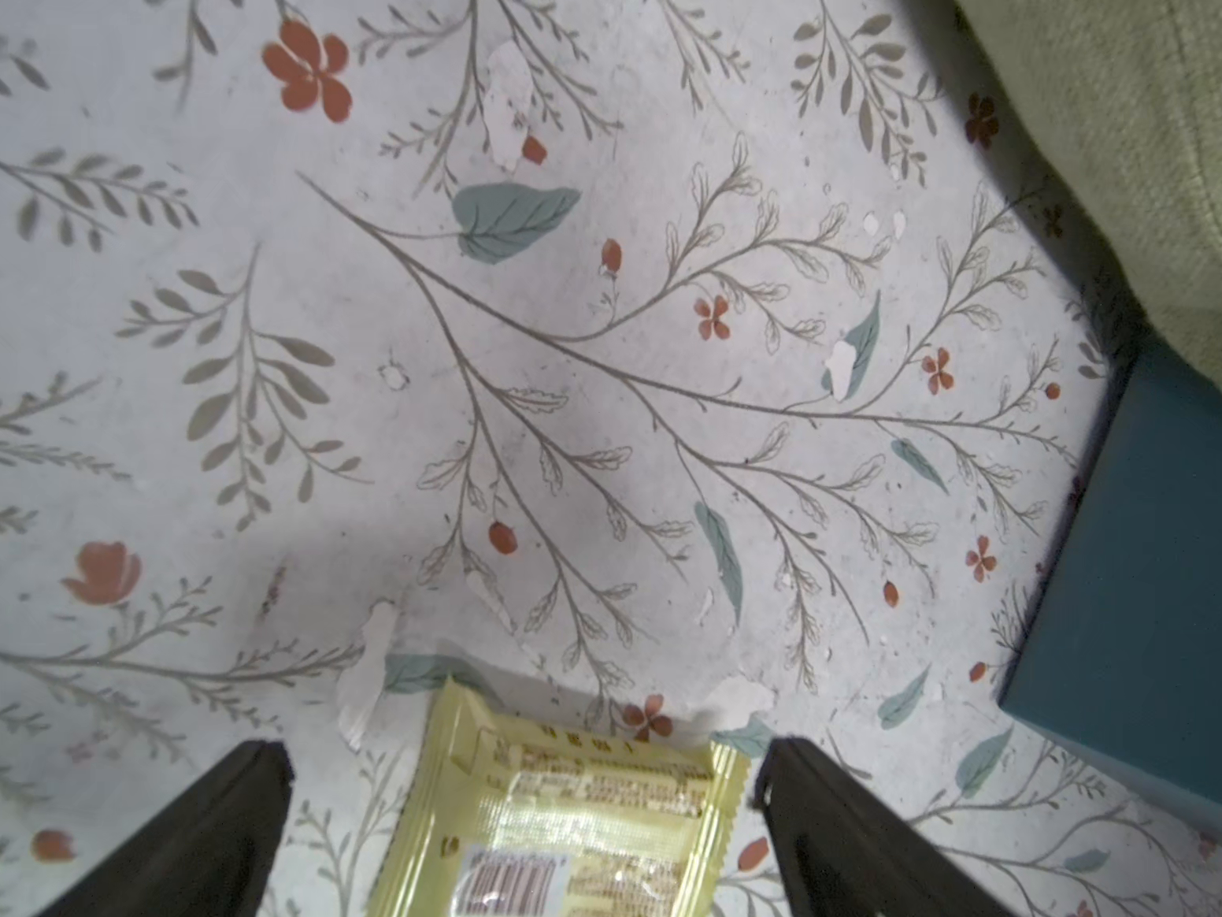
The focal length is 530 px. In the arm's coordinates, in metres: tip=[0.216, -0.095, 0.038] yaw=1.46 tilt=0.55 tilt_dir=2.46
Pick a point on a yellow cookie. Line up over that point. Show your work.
Yellow cookie: at (557, 837)
Where the gripper would land: (499, 694)
Gap right in the picture ~ 0.009 m
Gap up in the picture ~ -0.025 m
Picture right, in the arm's axes = (cos(yaw), sin(yaw)) = (cos(1.46), sin(1.46)) = (0.111, 0.994)
Picture up, in the arm's axes = (-sin(yaw), cos(yaw)) = (-0.994, 0.111)
Move = gap right * picture right + gap up * picture up = 0.009 * (0.111, 0.994) + (-0.025) * (-0.994, 0.111) = (0.026, 0.006) m
New position = tip + move = (0.216, -0.095) + (0.026, 0.006) = (0.242, -0.089) m
Distance to move = sqrt(0.026**2 + 0.006**2) = 0.027 m
Lined up already (within 0.02 m)? 0.027 >= 0.02, so no
